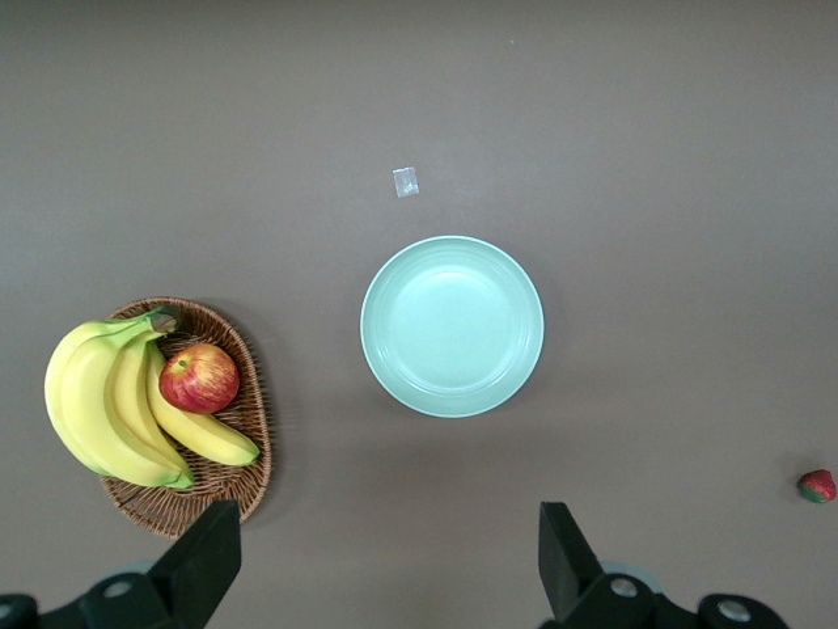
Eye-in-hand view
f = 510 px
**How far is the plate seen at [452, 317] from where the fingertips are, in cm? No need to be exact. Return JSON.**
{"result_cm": 41}

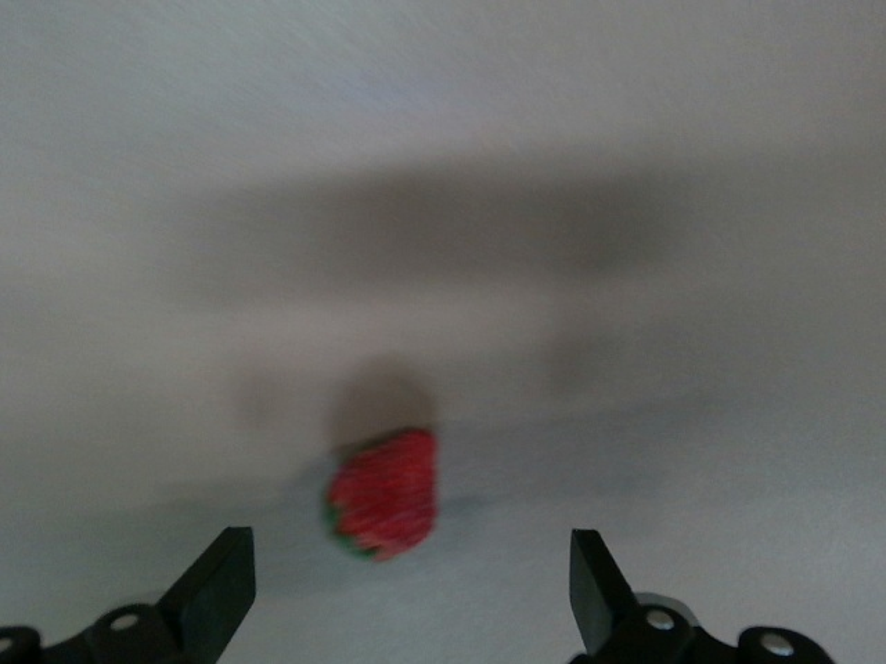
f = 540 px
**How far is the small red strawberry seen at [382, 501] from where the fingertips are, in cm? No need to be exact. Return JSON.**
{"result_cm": 2}

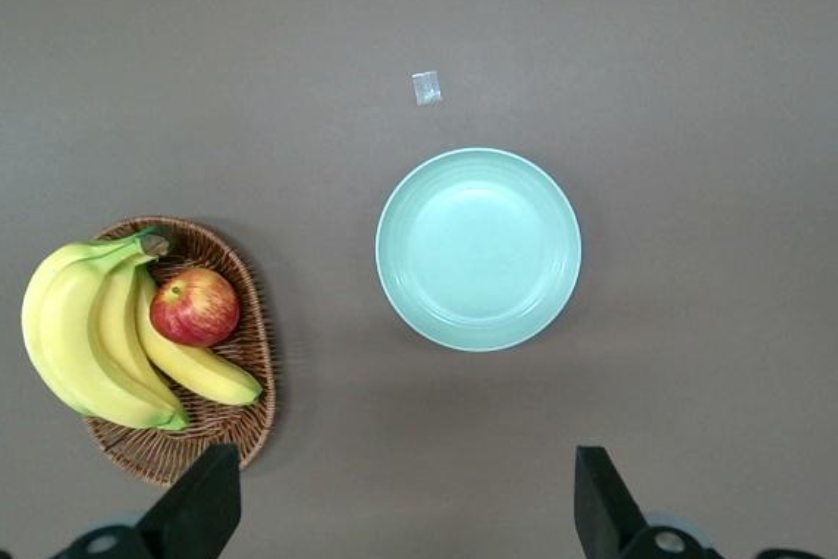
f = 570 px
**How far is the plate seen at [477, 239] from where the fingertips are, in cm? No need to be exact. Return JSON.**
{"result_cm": 41}

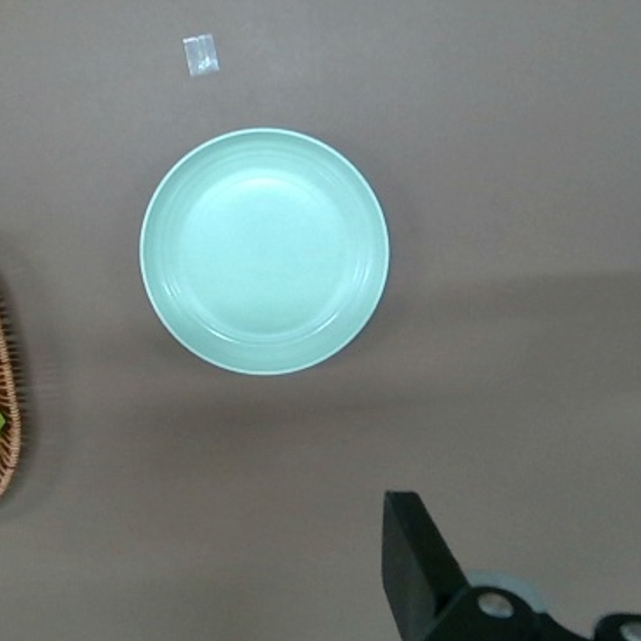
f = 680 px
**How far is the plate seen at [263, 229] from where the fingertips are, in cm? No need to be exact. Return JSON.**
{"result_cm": 40}

